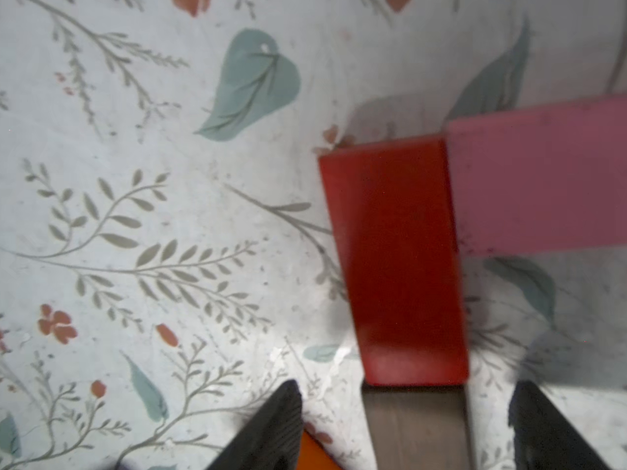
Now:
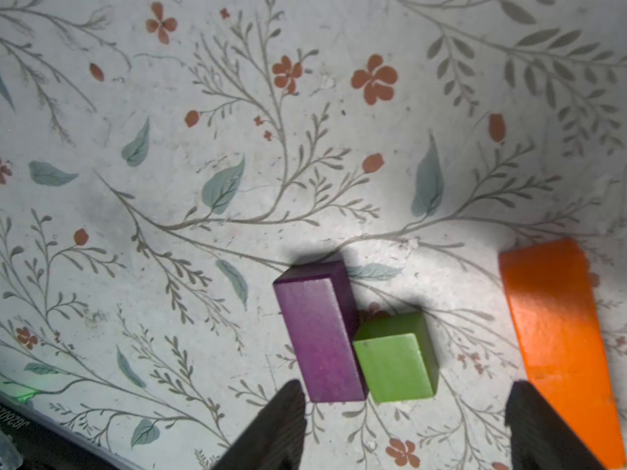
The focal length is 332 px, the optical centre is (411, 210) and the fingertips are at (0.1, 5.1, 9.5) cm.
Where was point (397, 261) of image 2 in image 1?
[168, 461]
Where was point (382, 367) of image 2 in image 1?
out of view
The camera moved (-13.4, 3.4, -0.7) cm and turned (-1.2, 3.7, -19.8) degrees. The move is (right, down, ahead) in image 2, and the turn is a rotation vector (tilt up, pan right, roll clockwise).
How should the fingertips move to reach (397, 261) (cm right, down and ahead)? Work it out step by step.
Match in image 1: (168, 461)
Lens distortion: small
With the camera's turn undone = (168, 461) rotated by (1.2, -3.7, 19.8) degrees = (63, 360)
Parallax in x = 63 - 397 = -334 px
Pixels from centre = 63 - 411 = -348 px
Depth = (focal length * move right - pixels from centre * move ahead) / parallax = (332 * (-13.4) - (-348) * (-0.7)) / (-334) = (-4448.8 - 243.6) / (-334) = -4692.4 / (-334) = 14.0 cm
Right of the camera ≈ -0.6 cm
Down from the camera ≈ 2.0 cm
From the fingertips = (right, down, depth) - fingertips = (-0.6, 2.0, 14.0) - (0.1, 5.1, 9.5) = (-0.7, -3.1, 4.5) cm
Would the fingertips close on that exact spot? no
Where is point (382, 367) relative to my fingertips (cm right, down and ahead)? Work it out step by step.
Match in image 1: out of view, so can't triangulate
Depth by eye ≈ 14.1 cm
Right of the camera ≈ -1.3 cm
Down from the camera ≈ 6.2 cm
From the fingertips = (right, down, depth) - fingertips = (-1.3, 6.2, 14.1) - (0.1, 5.1, 9.5) = (-1.4, 1.1, 4.6) cm
Would the fingertips close on that exact spot? no
